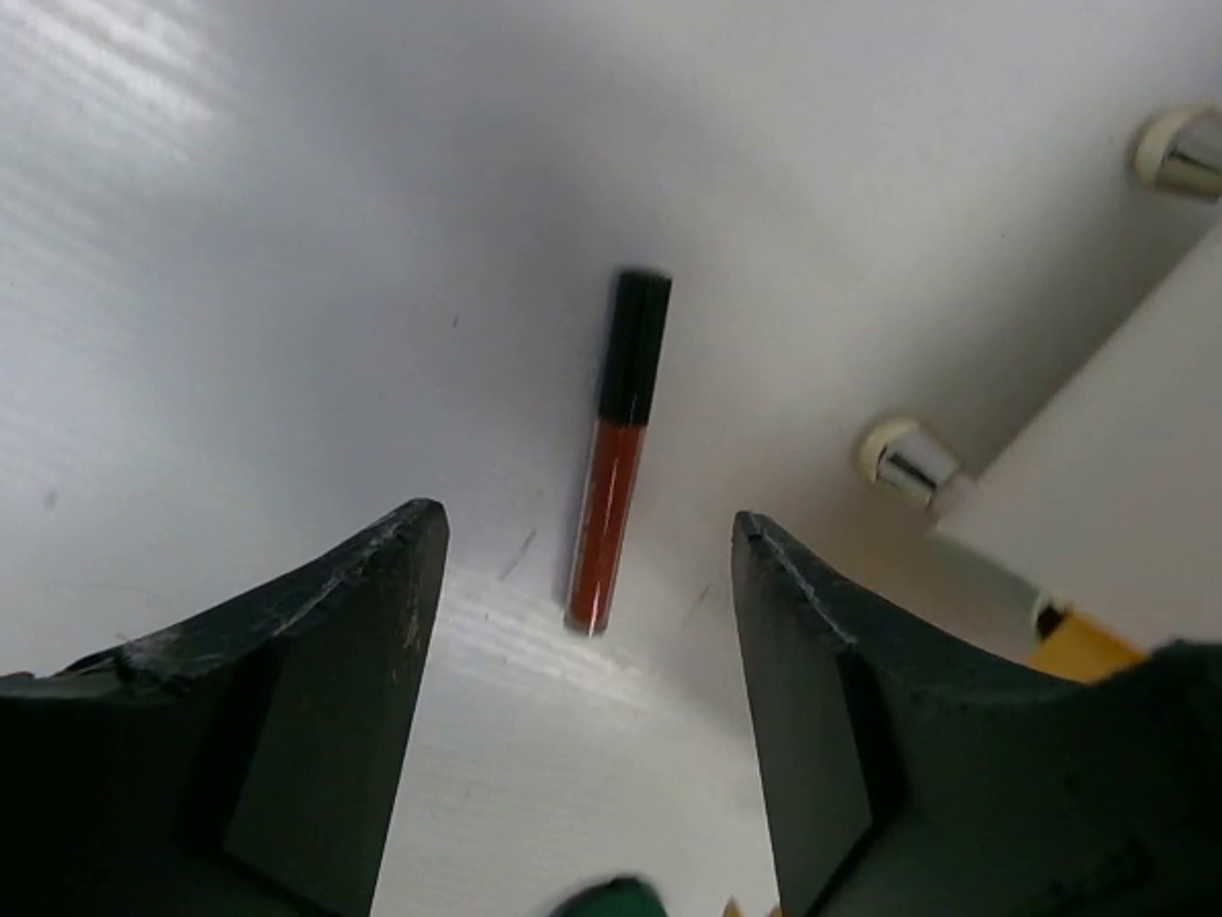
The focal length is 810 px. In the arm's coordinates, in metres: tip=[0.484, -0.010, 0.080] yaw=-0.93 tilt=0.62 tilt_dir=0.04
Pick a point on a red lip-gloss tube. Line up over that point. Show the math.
Red lip-gloss tube: at (641, 291)
Where the gripper would land: (498, 411)
Error right in the picture ~ 0.033 m
Error up in the picture ~ 0.031 m
Picture right, in the arm's axes = (cos(yaw), sin(yaw)) = (cos(-0.93), sin(-0.93)) = (0.598, -0.802)
Picture up, in the arm's axes = (-sin(yaw), cos(yaw)) = (0.802, 0.598)
Move = error right * picture right + error up * picture up = 0.033 * (0.598, -0.802) + 0.031 * (0.802, 0.598) = (0.045, -0.008) m
Goal = tip + move = (0.484, -0.010) + (0.045, -0.008) = (0.529, -0.018) m
Length of the move = sqrt(0.045**2 + (-0.008)**2) = 0.046 m
Lined up already (within 0.02 m)? 0.046 >= 0.02, so no
